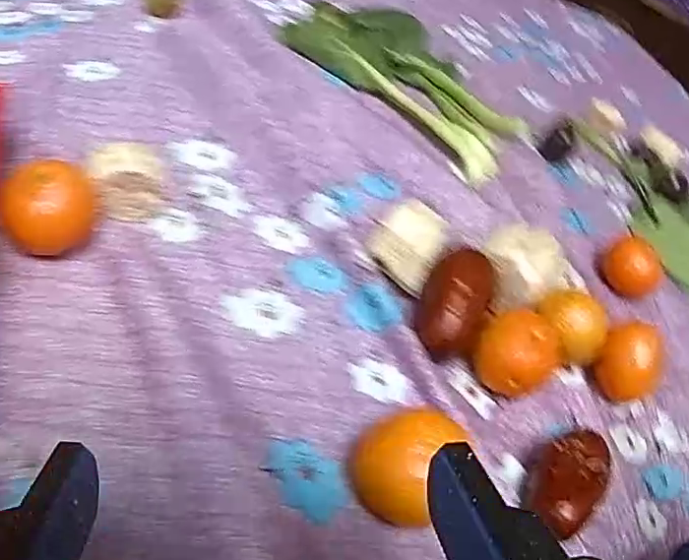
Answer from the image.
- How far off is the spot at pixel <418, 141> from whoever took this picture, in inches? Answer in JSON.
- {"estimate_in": 12.8}
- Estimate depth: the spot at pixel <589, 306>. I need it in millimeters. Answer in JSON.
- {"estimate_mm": 227}
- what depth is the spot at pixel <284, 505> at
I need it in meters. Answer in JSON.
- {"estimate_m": 0.166}
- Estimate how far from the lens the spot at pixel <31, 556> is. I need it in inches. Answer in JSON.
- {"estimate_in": 2.8}
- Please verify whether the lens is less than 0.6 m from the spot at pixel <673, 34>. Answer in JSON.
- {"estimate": false}
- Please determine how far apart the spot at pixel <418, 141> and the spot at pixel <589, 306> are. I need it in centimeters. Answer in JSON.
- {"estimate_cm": 14.1}
